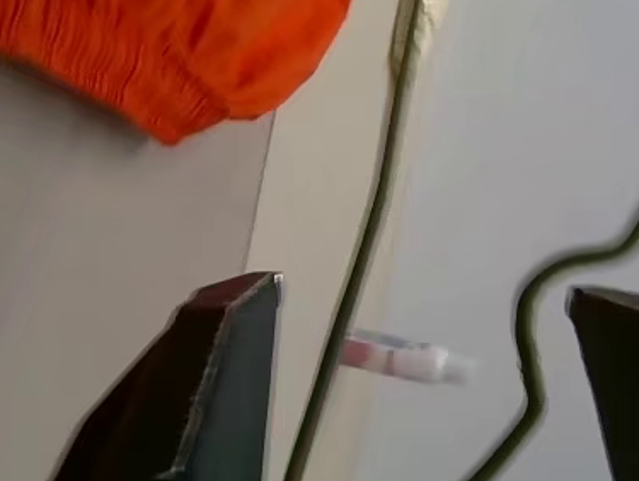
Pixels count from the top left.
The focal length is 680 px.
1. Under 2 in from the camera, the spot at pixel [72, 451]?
No
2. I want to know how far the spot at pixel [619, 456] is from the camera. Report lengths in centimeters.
8.6 cm
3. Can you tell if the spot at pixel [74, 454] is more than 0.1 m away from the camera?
No
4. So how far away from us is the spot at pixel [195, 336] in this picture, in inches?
3.0 in
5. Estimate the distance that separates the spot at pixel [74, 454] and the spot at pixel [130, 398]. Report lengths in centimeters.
0.7 cm
